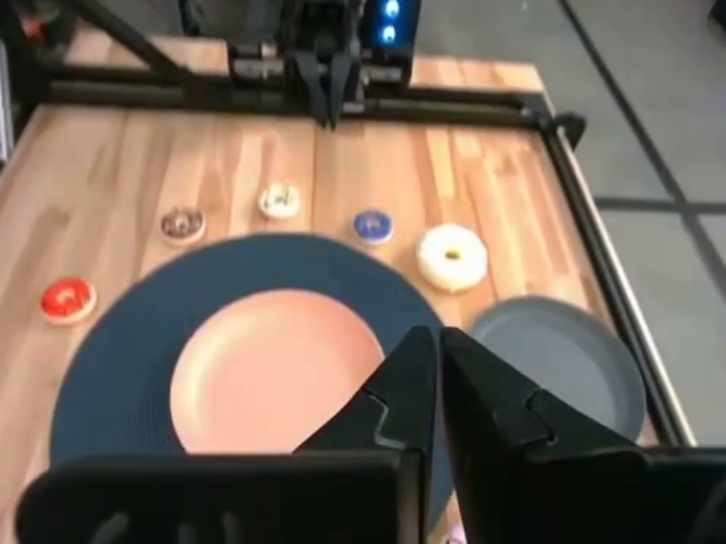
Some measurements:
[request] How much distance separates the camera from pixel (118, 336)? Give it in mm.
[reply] 500 mm.
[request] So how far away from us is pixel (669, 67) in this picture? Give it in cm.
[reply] 269.2 cm.
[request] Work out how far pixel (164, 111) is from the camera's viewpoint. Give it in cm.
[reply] 70.6 cm.
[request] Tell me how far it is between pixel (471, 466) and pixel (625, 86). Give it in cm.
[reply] 298.6 cm.
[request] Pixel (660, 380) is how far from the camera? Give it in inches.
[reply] 19.7 in.
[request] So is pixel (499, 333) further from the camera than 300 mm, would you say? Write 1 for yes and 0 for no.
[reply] 1
